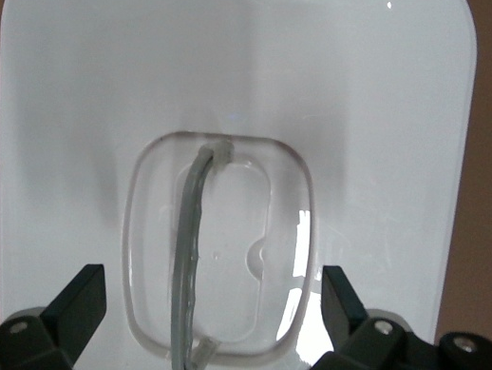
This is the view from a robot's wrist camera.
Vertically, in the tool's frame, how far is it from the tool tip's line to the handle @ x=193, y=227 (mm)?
up 20 mm
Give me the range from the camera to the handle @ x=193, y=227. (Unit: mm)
about 183 mm
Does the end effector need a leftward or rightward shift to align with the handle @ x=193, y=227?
left
